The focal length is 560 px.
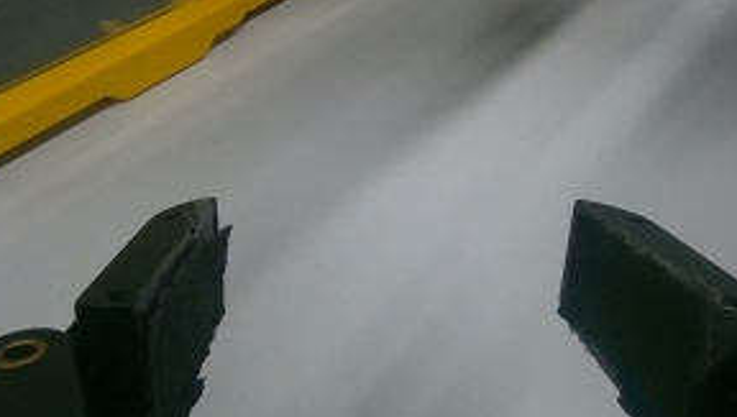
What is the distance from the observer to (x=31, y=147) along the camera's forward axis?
0.24 metres

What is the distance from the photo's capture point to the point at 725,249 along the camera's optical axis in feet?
0.79

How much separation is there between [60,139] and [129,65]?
46mm

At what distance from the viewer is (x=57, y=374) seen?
6.1cm

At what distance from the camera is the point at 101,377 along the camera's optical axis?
6.9cm

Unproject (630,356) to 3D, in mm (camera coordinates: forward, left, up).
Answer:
(85, -39, -22)

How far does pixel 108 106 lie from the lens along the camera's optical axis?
262mm

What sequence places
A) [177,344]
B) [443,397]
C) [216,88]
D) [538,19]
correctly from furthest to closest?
[538,19]
[216,88]
[443,397]
[177,344]

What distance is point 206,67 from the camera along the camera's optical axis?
285 mm

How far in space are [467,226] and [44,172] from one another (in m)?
0.18

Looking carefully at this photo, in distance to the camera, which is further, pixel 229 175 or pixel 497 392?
pixel 229 175

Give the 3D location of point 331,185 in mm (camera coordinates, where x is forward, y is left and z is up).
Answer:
(244, 17, 10)

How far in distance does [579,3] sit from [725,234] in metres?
0.18

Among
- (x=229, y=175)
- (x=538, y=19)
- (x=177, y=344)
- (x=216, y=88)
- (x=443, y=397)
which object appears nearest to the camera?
(x=177, y=344)

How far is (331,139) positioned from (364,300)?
3.37 inches

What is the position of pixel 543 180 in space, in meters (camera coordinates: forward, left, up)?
(0.257, -0.080, 0.013)

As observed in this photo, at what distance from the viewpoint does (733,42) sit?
0.34m

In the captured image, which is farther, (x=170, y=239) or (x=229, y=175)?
(x=229, y=175)

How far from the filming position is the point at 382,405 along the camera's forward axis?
18.7cm

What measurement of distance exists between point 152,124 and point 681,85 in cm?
28.0

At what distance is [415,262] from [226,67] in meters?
0.15

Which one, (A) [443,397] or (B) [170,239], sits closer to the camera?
(B) [170,239]

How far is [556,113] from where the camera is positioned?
28.6 cm
